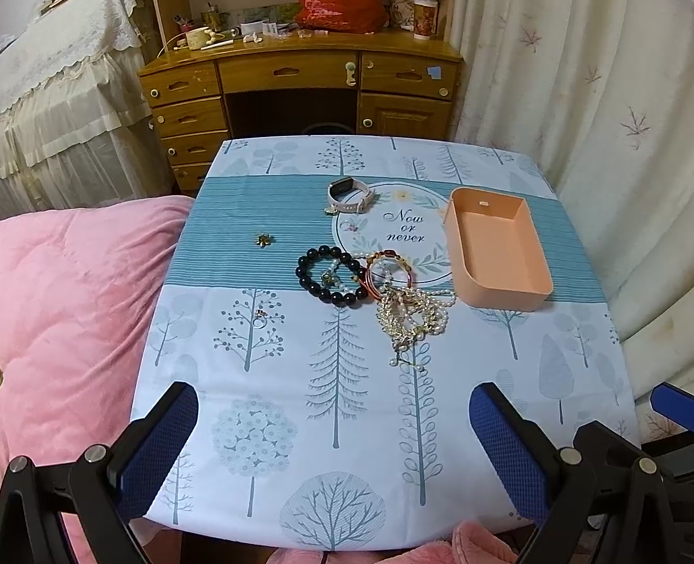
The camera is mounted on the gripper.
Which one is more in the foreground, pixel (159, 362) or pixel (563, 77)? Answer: pixel (159, 362)
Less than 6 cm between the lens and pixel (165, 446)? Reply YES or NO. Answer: NO
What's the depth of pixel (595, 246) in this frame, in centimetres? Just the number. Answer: 44.0
